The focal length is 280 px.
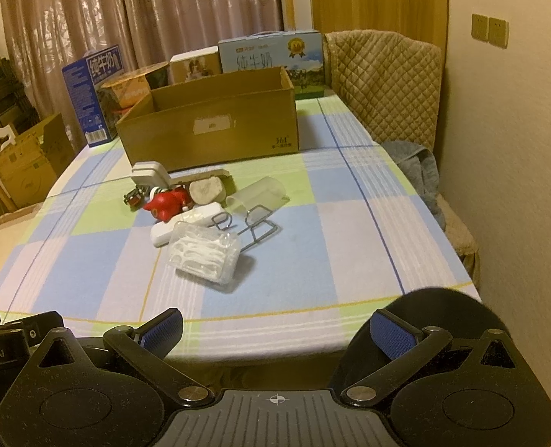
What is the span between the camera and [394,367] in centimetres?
6.4

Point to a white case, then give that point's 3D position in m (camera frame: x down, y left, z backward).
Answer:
(184, 227), at (0.004, 0.108, -0.330)

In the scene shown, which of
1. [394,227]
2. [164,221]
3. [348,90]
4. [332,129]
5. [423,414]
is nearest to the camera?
[423,414]

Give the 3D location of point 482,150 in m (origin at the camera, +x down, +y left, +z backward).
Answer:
(-0.250, -0.668, -0.732)

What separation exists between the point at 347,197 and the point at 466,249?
1.870 feet

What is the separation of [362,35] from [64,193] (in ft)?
3.110

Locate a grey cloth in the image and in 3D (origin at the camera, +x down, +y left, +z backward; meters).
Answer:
(415, 165), at (-0.198, -0.458, -0.855)

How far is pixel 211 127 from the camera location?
48.3 centimetres

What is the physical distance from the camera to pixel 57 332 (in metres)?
0.067

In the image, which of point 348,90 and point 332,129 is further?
point 348,90

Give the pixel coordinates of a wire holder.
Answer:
(250,226)

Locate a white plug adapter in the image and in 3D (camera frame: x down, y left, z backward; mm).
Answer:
[149,172], at (-88, 213, -447)

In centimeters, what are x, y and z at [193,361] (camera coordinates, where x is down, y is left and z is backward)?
(13.8, 8.3, -25.7)

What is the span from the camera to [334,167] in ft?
1.602

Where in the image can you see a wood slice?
(206,190)

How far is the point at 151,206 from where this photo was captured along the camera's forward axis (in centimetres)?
40.0

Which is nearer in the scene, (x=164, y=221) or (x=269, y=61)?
(x=164, y=221)

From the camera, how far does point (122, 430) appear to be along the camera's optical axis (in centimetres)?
3.8

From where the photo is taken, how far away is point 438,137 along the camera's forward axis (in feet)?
3.215

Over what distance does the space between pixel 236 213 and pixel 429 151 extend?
78.4 centimetres

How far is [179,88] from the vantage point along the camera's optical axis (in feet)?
2.001

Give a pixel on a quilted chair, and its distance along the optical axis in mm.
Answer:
[385, 77], 798 mm

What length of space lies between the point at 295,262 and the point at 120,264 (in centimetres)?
24.4
